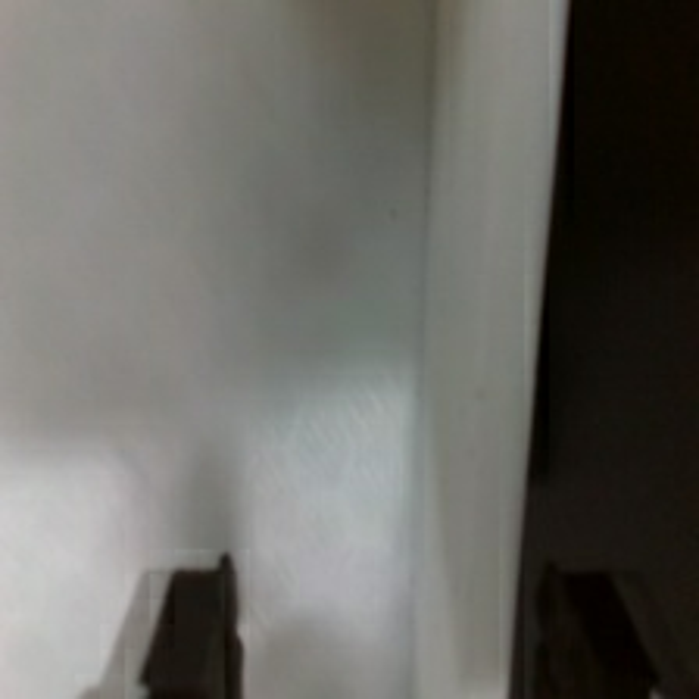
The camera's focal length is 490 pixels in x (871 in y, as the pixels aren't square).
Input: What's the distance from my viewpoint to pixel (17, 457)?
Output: around 3.2 in
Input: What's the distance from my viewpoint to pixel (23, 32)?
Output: around 2.7 in
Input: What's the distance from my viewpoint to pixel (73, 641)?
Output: around 3.5 in
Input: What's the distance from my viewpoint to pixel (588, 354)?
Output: around 3.6 in
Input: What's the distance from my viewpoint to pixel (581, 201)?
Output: around 3.3 in
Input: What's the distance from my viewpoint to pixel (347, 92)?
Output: around 3.0 in
